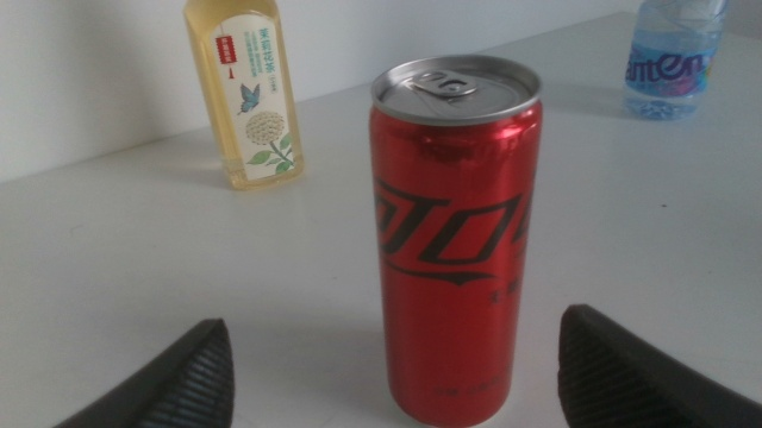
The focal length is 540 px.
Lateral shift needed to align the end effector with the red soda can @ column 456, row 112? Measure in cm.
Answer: right 1.7 cm
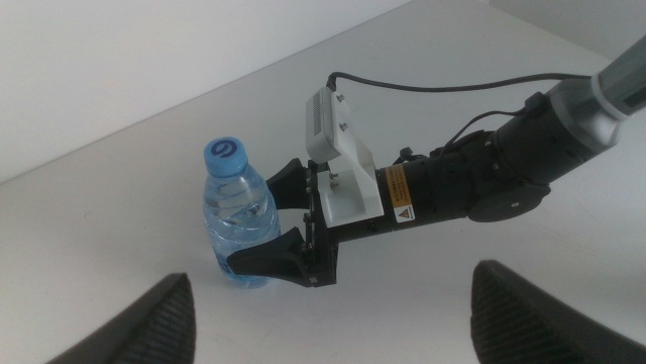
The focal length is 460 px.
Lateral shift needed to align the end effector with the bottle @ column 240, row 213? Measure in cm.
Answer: left 7.0 cm
